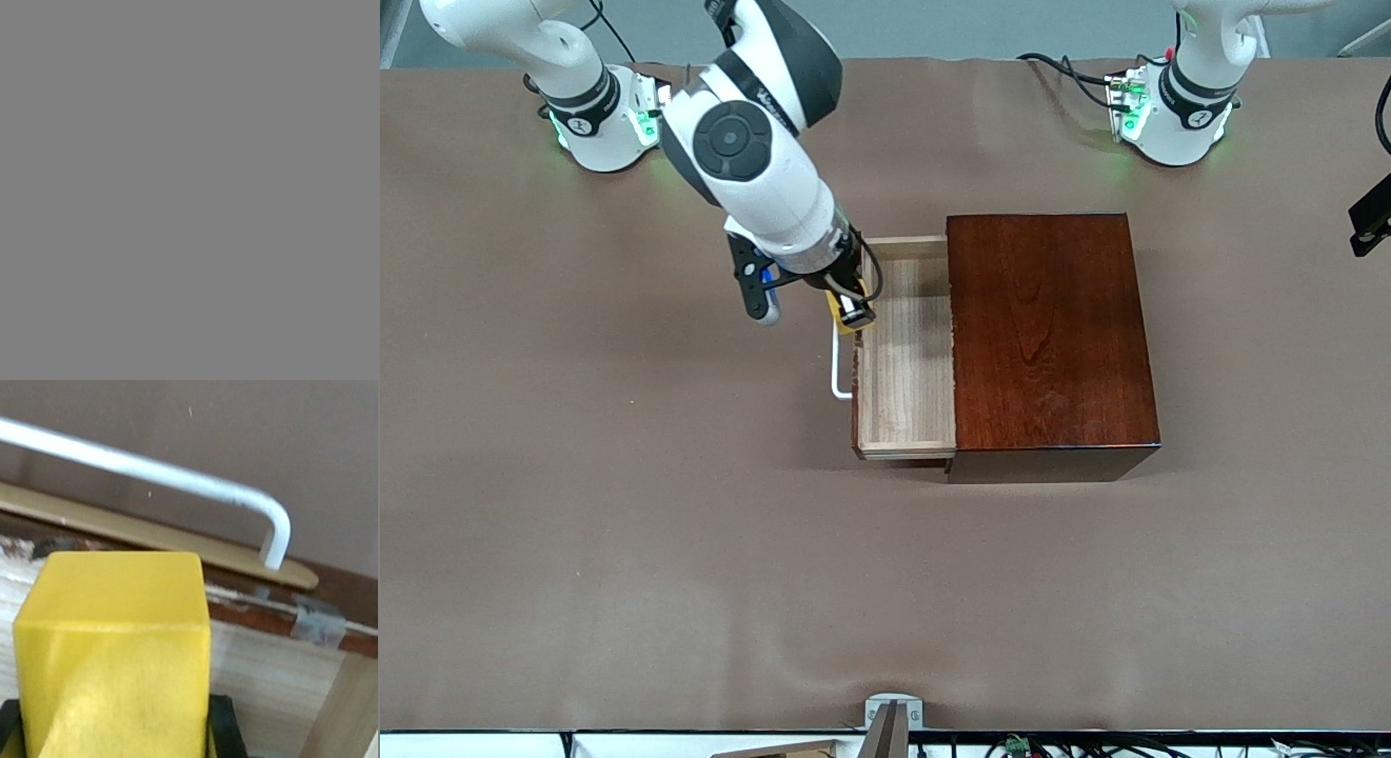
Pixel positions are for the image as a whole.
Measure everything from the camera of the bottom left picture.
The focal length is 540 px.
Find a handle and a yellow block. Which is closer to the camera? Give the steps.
Handle: at (103, 457), depth ≈ 22.6 cm
Yellow block: at (110, 664), depth ≈ 13.3 cm
Depths: 13.3 < 22.6
Closer to the camera: yellow block
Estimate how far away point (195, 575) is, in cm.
16.0
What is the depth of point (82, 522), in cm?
22.8
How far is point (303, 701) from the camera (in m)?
0.302
